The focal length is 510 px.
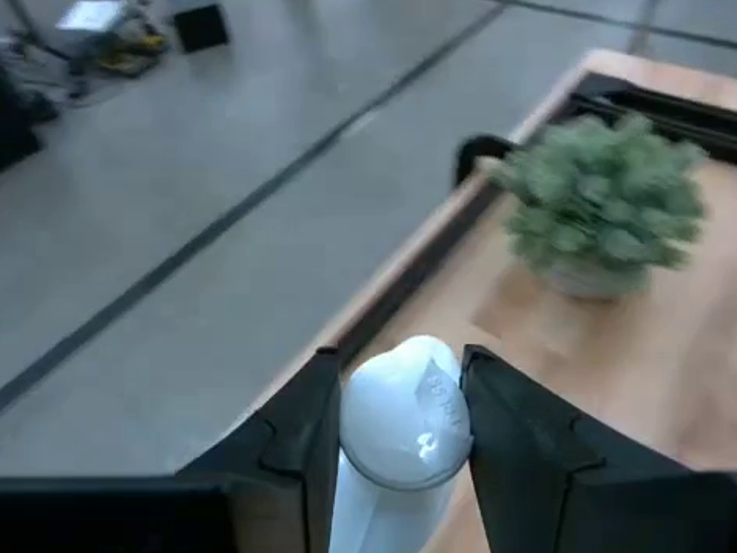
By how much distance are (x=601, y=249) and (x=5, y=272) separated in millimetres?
2147

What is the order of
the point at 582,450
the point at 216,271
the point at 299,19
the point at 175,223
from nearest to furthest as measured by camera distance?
the point at 582,450 → the point at 216,271 → the point at 175,223 → the point at 299,19

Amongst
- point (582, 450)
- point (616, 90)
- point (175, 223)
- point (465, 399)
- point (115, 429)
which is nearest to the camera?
point (582, 450)

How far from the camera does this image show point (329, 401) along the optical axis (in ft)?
0.263

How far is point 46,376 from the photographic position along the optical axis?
1560 millimetres

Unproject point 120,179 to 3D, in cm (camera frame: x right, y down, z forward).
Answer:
(-110.0, -42.7, 221.1)

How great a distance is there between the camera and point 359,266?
5.725 ft

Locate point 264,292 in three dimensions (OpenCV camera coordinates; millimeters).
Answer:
(-352, 56, 1708)

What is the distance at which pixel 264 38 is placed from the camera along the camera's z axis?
3.035m

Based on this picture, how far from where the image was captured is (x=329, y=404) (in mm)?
79

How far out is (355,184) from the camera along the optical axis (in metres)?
2.054

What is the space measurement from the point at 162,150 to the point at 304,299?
1213 mm

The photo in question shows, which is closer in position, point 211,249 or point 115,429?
point 115,429

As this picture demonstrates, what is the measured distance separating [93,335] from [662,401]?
1.704 metres

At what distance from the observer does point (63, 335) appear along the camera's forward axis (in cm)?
164.8

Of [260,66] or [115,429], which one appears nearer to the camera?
[115,429]

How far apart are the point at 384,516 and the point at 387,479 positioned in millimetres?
23

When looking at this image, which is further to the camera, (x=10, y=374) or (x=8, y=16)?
(x=8, y=16)

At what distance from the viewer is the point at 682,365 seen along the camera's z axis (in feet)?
1.359

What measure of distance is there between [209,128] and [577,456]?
8.605 ft

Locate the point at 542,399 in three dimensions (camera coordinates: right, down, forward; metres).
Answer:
(0.027, 0.019, 0.080)

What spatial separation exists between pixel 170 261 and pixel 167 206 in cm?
32.7

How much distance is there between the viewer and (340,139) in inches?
89.92
